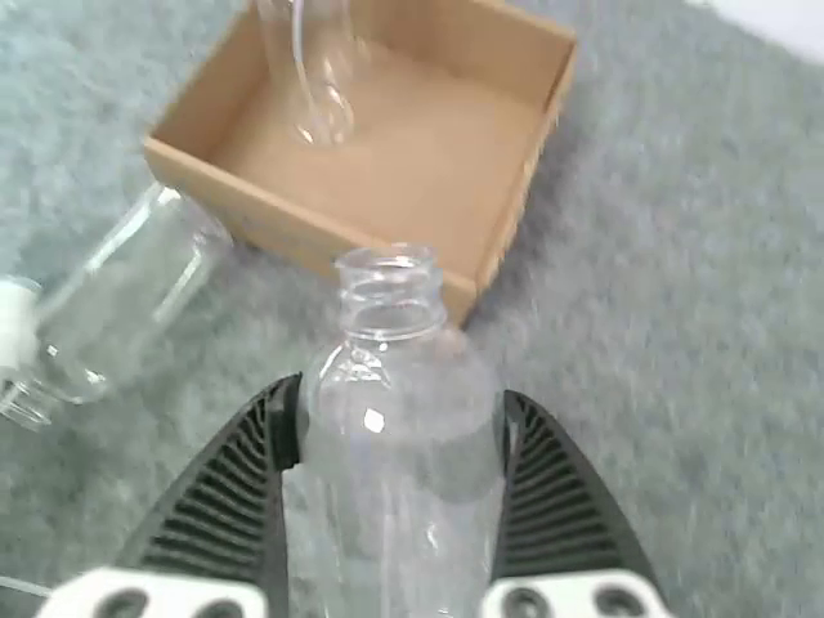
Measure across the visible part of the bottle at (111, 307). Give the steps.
Real size ≈ 13.1 cm
Opposite edges: (24, 425), (191, 201)
Size in the image = √((191 - 24)² + (425 - 201)²) = 279 px
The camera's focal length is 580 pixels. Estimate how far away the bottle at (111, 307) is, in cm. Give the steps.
Distance from the camera = focal length · real size / size in the image = 580 · 13.1 / 279 = 27.2 cm
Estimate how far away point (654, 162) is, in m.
0.37
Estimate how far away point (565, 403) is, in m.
0.29
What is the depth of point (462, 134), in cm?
36.4
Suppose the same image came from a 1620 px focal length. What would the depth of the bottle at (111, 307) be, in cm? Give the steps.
Distance from the camera = focal length · real size / size in the image = 1620 · 13.1 / 279 = 76.1 cm
